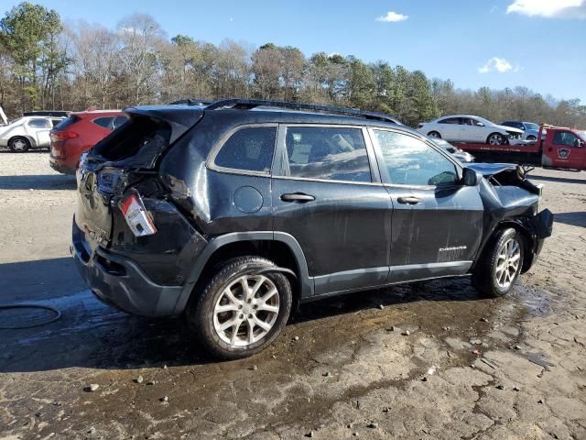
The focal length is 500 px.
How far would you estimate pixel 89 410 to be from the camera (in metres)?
3.04

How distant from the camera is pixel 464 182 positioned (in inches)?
190

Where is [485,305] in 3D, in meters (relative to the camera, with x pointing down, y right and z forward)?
(0.88, 1.98, 5.18)

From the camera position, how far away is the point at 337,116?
166 inches

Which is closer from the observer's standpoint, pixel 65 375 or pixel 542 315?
pixel 65 375

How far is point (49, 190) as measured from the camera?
37.4 ft

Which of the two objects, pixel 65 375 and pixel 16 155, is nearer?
pixel 65 375

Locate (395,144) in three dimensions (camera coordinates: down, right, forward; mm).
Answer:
(-677, 915, 4516)

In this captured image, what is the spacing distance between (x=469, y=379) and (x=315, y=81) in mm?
67389

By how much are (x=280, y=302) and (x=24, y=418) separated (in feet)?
5.92

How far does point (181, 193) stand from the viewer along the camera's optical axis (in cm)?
334

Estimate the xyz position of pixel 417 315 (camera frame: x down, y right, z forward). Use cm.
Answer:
(91, 118, 481)

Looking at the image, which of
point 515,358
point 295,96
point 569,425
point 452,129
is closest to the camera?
point 569,425

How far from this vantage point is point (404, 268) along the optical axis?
4480mm

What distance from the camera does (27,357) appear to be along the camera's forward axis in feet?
12.0

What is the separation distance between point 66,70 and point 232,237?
56.2 metres

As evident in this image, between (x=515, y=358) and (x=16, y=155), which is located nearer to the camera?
(x=515, y=358)

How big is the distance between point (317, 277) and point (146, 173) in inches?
60.0

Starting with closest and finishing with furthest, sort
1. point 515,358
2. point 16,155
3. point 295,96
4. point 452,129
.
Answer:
point 515,358 < point 16,155 < point 452,129 < point 295,96

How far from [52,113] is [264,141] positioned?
32012 millimetres

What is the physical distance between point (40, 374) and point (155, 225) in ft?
4.28

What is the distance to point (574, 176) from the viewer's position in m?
22.2

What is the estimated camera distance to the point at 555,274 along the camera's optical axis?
644 cm
